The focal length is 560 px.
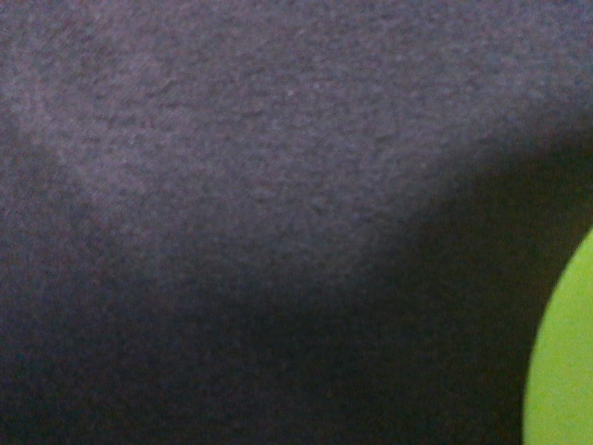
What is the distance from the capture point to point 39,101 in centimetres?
9.3

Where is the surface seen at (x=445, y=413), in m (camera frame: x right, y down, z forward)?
(0.024, 0.031, 0.093)

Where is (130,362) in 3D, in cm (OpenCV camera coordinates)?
(-2.8, 2.3, 9.4)

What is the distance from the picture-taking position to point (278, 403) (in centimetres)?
9.3

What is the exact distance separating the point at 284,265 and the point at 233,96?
0.029 meters

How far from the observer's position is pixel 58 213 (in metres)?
0.094

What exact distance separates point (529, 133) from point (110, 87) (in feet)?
0.227

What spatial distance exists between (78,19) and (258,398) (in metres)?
0.069

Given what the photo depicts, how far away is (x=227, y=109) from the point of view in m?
0.093

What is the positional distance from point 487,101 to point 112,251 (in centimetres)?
6.7

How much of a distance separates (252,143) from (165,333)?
0.035 meters

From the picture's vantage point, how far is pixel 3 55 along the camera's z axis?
0.094 metres

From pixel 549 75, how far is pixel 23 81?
8.6cm

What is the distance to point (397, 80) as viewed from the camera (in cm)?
9.3

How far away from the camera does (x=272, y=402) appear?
0.306 ft

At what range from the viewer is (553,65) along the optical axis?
93mm

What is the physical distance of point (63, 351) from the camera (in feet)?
0.307

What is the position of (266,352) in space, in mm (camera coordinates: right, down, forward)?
(-5, 21, 93)
